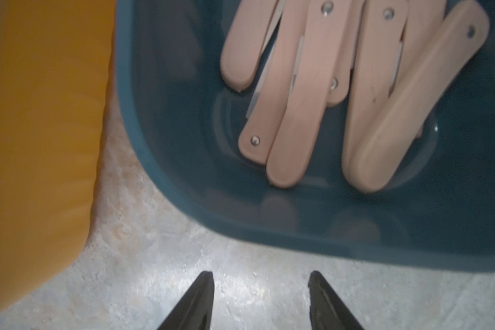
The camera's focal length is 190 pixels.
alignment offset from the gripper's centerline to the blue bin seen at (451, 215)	right 8.0 cm, up 3.7 cm
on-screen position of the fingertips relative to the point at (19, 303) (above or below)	above
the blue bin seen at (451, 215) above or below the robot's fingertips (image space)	above
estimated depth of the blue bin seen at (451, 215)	7.9 cm
